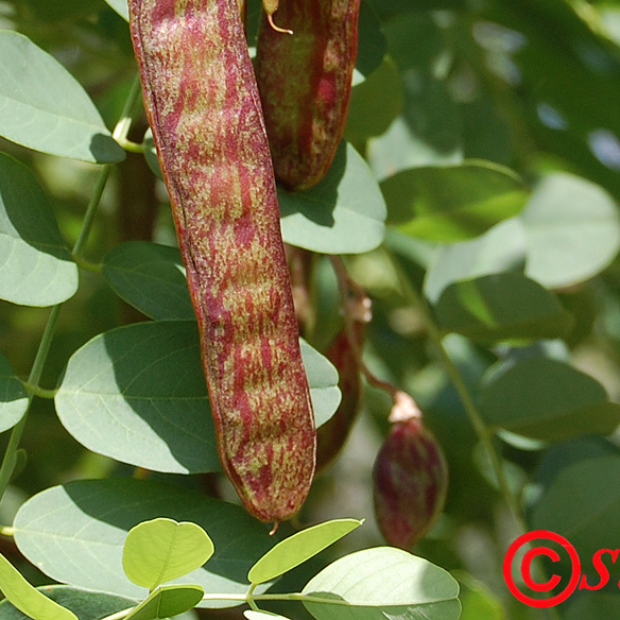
At full length, the green leaf at (156,397) measures close to 3 cm.
The shaded leaf at (27,97) lies at roughly 21 cm from the camera.
